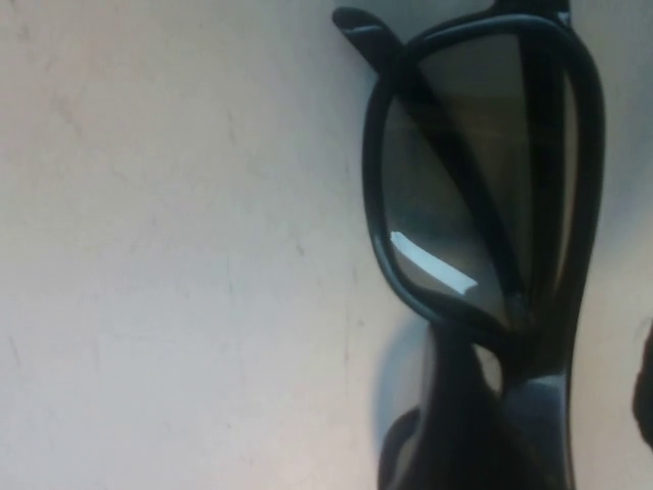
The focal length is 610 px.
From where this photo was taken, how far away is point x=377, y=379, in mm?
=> approx. 155 mm
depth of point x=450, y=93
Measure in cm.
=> approx. 12.9 cm
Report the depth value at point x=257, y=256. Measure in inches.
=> approx. 5.7 in
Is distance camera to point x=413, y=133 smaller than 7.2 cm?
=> no
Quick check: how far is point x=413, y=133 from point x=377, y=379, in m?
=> approx. 0.063 m
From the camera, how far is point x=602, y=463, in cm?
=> approx. 16.2 cm
